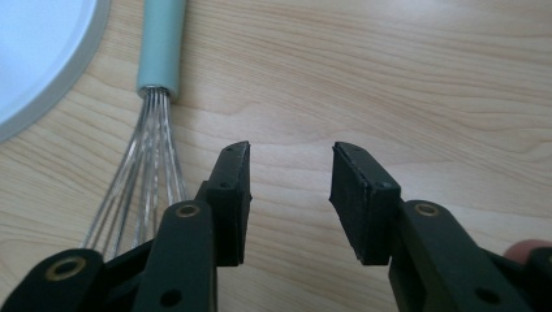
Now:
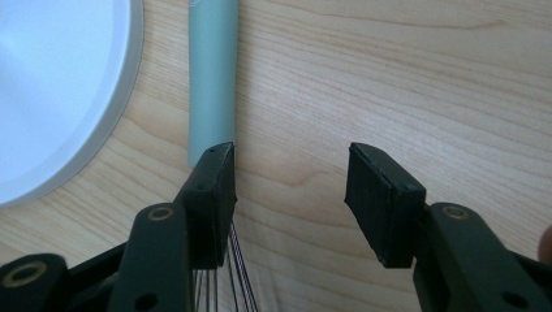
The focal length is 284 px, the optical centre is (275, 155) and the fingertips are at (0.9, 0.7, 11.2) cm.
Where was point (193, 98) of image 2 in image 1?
[144, 46]
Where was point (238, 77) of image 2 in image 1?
[185, 36]
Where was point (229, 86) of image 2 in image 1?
[176, 36]
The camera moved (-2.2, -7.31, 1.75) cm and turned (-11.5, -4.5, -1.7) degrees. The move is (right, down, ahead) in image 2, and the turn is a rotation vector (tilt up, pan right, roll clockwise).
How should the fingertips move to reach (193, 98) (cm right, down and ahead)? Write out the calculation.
Match in image 1: (144, 46)
Lens distortion: small
Without the rotation = (144, 46) rotated by (11.5, 4.5, 1.7) degrees = (162, -25)
Disparity in y = -25 - 98 = -123 px
Pixels from centre = -25 - 155 = -180 px
Depth = (focal length × move down - pixels from centre × move ahead) / disparity = (284 × (-7.31) - (-180) × 1.75) / (-123) = (-2076.04 - (-315)) / (-123) = -1761.04 / (-123) = 14.3 cm
Right of the camera = (x - centre x) × depth / focal length = (193 - 275) × 14.3 / 284 = -4.1 cm
Down from the camera = (y - centre y) × depth / focal length = (98 - 155) × 14.3 / 284 = -2.9 cm
Offset = (right, down, depth) - fingertips = (-4.1, -2.9, 14.3) - (0.9, 0.7, 11.2) = (-5.0, -3.6, 3.1) cm
If I closed now, would that point be between the fingertips? no
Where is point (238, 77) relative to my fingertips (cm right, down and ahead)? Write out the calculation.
Match in image 1: (185, 36)
Lens distortion: small
Without the rotation = (185, 36) rotated by (11.5, 4.5, 1.7) degrees = (205, -37)
Disparity in y = -37 - 77 = -114 px
Pixels from centre = -37 - 155 = -192 px
Depth = (focal length × move down - pixels from centre × move ahead) / disparity = (284 × (-7.31) - (-192) × 1.75) / (-114) = (-2076.04 - (-336)) / (-114) = -1740.04 / (-114) = 15.3 cm
Right of the camera = (x - centre x) × depth / focal length = (238 - 275) × 15.3 / 284 = -2.0 cm
Down from the camera = (y - centre y) × depth / focal length = (77 - 155) × 15.3 / 284 = -4.2 cm
Offset = (right, down, depth) - fingertips = (-2.0, -4.2, 15.3) - (0.9, 0.7, 11.2) = (-2.9, -4.9, 4.1) cm
If I closed now, would that point be between the fingertips? no
